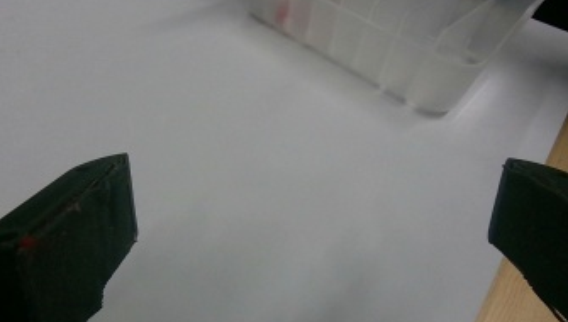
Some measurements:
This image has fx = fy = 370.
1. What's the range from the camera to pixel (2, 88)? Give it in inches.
9.4 inches
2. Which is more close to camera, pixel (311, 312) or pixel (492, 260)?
Pixel (311, 312)
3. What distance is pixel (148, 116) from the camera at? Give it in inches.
9.5 inches
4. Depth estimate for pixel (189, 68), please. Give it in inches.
11.2 inches
